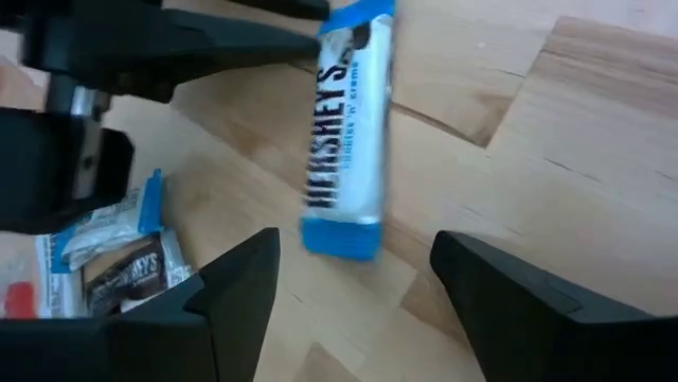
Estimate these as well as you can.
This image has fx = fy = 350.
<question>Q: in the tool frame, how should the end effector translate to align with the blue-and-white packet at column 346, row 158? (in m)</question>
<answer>The move is 0.007 m left and 0.024 m up.</answer>
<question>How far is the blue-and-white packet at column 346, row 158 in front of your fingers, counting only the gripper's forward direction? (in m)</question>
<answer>The blue-and-white packet at column 346, row 158: 0.017 m.</answer>
